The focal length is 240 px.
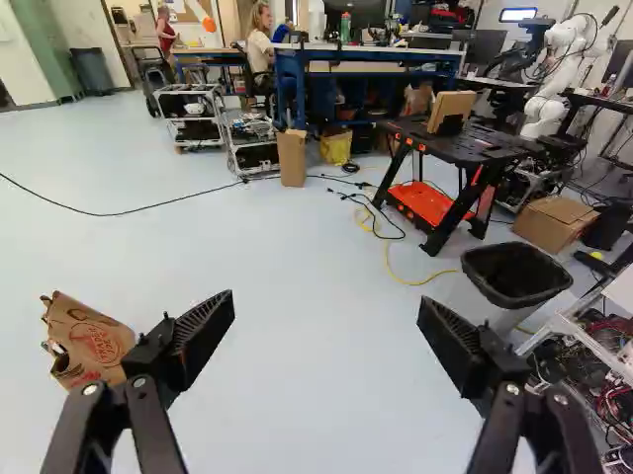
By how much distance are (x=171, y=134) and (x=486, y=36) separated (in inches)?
171.88

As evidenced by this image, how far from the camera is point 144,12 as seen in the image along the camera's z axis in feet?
18.004

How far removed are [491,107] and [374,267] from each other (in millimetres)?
3850

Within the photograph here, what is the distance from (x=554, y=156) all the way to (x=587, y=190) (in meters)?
1.353

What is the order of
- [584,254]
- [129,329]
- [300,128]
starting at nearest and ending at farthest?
[129,329], [584,254], [300,128]

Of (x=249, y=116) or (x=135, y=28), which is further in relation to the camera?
(x=135, y=28)

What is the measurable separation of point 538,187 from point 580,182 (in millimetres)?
1590

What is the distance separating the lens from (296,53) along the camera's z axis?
1.976 m

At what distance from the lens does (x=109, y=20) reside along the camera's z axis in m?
5.215

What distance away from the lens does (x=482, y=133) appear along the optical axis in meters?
1.502

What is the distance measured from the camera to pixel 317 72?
2.091m

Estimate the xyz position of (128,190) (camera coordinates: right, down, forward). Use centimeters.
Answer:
(-182.7, -52.6, 216.6)

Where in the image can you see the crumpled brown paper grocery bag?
[96,341]

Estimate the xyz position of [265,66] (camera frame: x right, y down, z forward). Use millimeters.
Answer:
(-780, -2353, 3060)

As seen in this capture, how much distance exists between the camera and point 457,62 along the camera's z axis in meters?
2.394

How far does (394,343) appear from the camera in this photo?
1081 mm

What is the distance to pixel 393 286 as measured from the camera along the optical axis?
1.345 m

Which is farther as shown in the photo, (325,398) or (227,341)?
(227,341)
